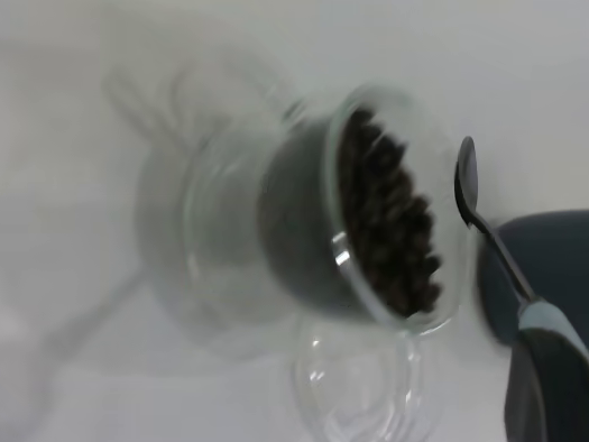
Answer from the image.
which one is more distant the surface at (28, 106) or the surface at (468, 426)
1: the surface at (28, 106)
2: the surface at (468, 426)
2
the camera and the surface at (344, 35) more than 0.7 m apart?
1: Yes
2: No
2
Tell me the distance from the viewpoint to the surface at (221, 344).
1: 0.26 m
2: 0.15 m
1
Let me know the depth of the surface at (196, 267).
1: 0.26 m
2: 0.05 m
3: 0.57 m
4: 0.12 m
1
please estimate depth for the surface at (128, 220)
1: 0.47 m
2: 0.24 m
2
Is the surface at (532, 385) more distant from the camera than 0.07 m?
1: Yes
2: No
1
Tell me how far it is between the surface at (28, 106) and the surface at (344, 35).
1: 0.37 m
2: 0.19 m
2
